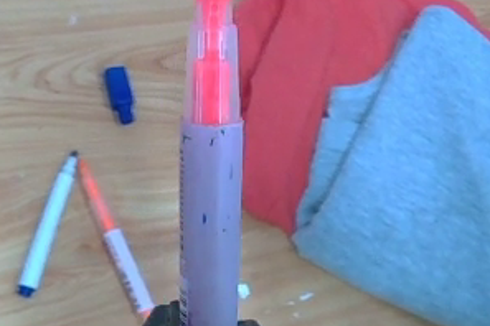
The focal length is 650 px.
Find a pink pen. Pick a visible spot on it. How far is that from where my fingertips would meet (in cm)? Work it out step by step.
Where the fingertips would meet: at (209, 324), depth ≈ 14.9 cm
Pink pen: at (212, 127), depth ≈ 10.5 cm
Ahead = object depth − fingertip depth = 10.5 − 14.9 = -4.4 cm
Right of the fingertips ≈ 0.1 cm
Down from the fingertips ≈ -3.8 cm
Distance = √(ahead² + right² + down²) = √((-4.4)² + 0.1² + (-3.8)²) = 5.8 cm
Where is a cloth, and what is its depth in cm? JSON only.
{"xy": [461, 201], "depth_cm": 39.8}
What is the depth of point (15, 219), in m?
0.353
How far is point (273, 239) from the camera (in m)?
0.396
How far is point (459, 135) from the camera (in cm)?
40.8
